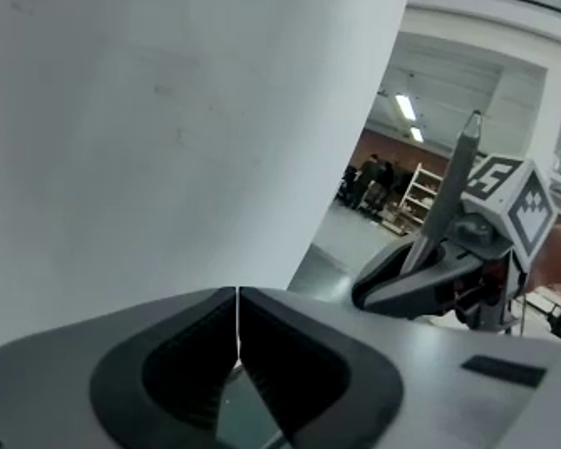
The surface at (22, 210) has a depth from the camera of 17.5 cm.
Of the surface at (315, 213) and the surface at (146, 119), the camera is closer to the surface at (146, 119).
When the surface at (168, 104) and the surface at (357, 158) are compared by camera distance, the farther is the surface at (357, 158).
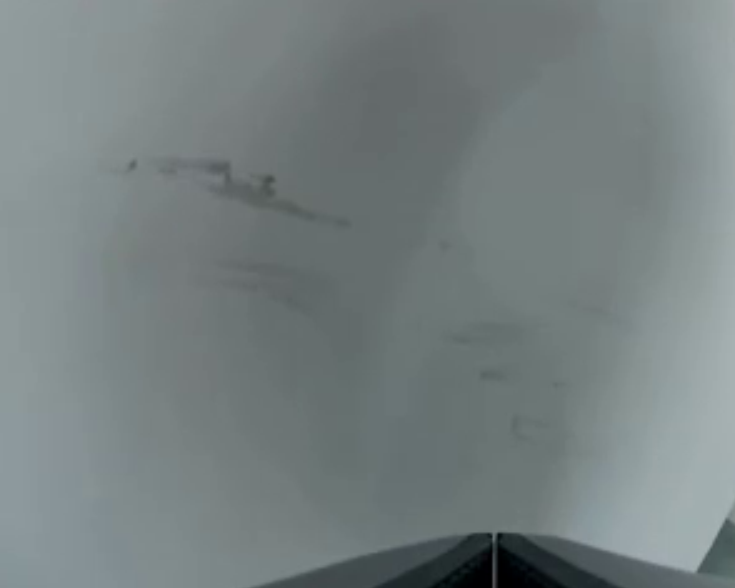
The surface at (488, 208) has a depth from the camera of 27.0 cm.
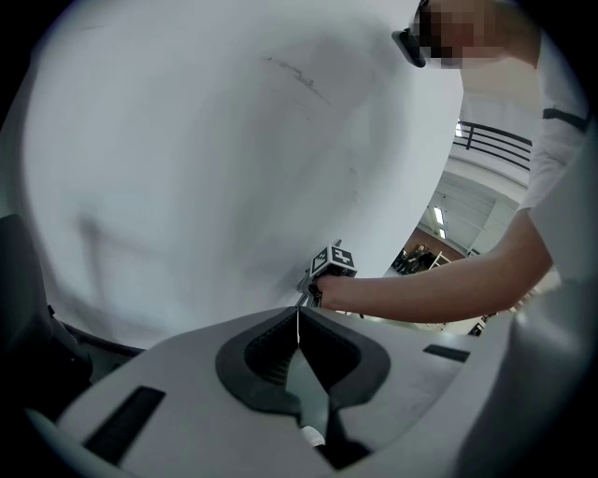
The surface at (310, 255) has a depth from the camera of 40.1 cm.
